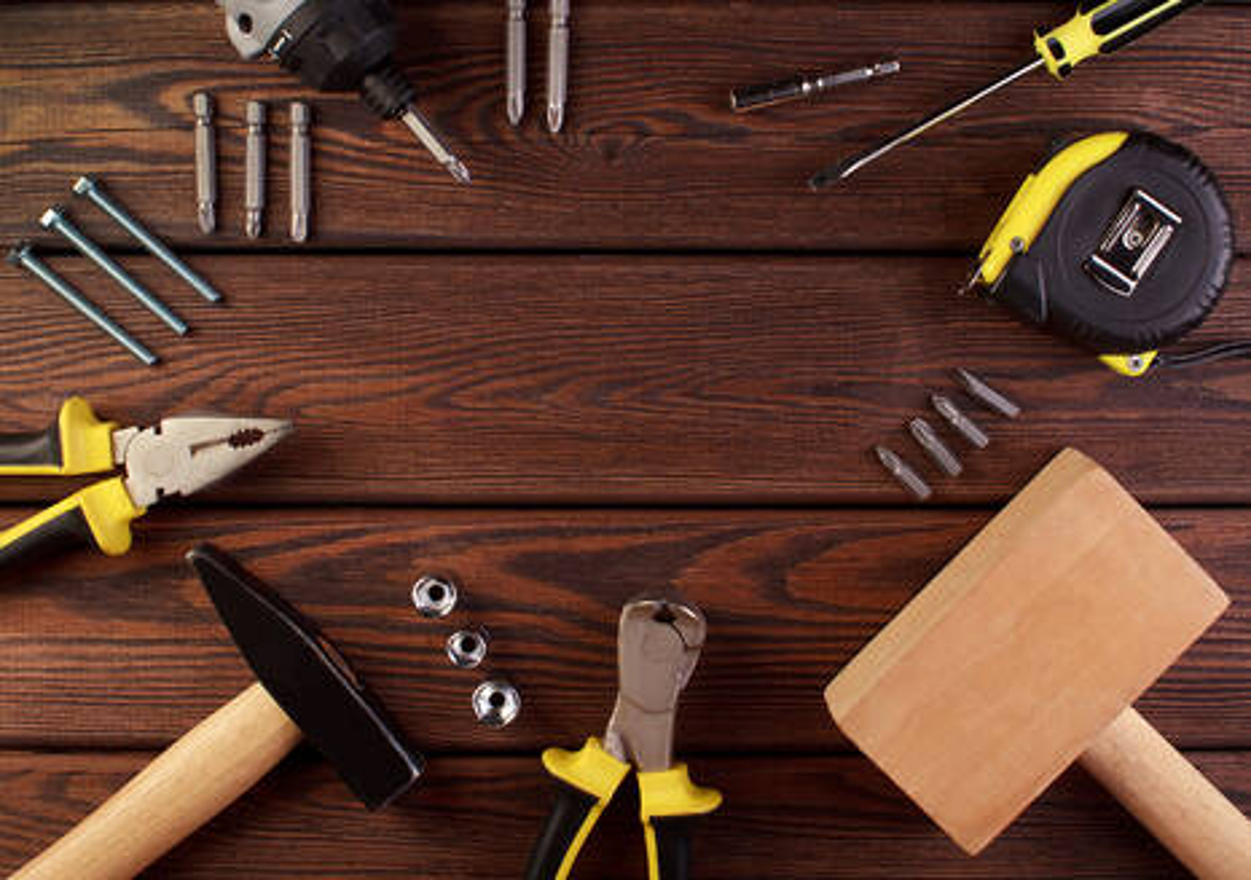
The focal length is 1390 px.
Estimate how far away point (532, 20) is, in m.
0.49
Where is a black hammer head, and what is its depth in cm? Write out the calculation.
Position in the image: (310, 682)
Edges: (197, 548), (401, 792)
Apparent size = √((401 − 197)² + (792 − 548)²) = 318 px
Physical size ≈ 10.6 cm
Depth = focal length × physical size / apparent size = 1390 × 10.6 / 318 = 46.3 cm
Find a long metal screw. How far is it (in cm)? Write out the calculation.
Position in the image: (143, 237)
Edges: (79, 178), (218, 301)
Apparent size = √((218 − 79)² + (301 − 178)²) = 186 px
Physical size ≈ 6.5 cm
Depth = focal length × physical size / apparent size = 1390 × 6.5 / 186 = 48.6 cm
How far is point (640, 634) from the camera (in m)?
0.46
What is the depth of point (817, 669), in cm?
49.7
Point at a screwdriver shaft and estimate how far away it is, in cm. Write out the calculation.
Position in the image: (916, 130)
Edges: (809, 186), (1042, 60)
Apparent size = √((1042 − 809)² + (186 − 60)²) = 265 px
Physical size ≈ 9.2 cm
Depth = focal length × physical size / apparent size = 1390 × 9.2 / 265 = 48.3 cm
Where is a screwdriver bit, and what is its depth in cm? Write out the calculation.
Position in the image: (205, 165)
Edges: (202, 92), (208, 234)
Apparent size = √((208 − 202)² + (234 − 92)²) = 142 px
Physical size ≈ 5.0 cm
Depth = focal length × physical size / apparent size = 1390 × 5.0 / 142 = 48.9 cm
